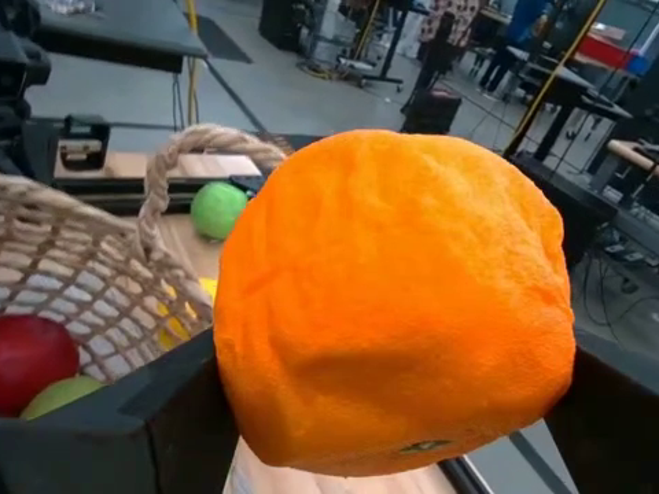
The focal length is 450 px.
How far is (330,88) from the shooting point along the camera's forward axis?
4102 millimetres

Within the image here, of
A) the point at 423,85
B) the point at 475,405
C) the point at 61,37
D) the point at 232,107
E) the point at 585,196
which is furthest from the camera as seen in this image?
the point at 423,85

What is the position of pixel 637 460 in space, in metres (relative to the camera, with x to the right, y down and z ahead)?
(0.048, 0.034, 0.066)

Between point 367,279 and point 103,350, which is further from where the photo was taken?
point 103,350

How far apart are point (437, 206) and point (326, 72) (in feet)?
15.105

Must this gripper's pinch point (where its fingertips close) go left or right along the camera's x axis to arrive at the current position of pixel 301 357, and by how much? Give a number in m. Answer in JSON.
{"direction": "left", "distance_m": 0.021}

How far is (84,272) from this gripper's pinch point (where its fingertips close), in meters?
0.333

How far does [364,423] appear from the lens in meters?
0.073

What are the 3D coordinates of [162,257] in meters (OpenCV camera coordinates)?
(-0.105, 0.007, 0.286)

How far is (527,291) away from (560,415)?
32mm

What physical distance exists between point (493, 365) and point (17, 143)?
1.355 ft

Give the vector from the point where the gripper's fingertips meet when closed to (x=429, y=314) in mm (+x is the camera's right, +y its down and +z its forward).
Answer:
(-1, -9, -40)

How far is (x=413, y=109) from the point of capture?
3.770m

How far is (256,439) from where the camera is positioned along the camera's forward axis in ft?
0.259

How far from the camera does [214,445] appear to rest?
0.259 ft

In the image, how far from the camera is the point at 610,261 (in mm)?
2470

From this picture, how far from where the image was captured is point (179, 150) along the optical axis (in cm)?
23.1

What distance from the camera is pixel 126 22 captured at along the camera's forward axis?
850mm

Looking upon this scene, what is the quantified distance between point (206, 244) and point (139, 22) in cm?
53.4

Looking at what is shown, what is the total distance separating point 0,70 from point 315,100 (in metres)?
3.528

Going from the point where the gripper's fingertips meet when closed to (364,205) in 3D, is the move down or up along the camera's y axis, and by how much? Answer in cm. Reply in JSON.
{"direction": "up", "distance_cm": 2.7}

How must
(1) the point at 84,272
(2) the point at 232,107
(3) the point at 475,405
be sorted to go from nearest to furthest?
(3) the point at 475,405 → (1) the point at 84,272 → (2) the point at 232,107

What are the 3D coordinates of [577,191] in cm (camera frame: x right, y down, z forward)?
(119.3, -26.8, 205.8)

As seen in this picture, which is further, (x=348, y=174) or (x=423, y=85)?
(x=423, y=85)

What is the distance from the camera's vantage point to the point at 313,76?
4251mm

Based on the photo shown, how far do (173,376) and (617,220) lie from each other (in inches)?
94.29

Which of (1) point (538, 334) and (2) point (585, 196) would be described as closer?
(1) point (538, 334)
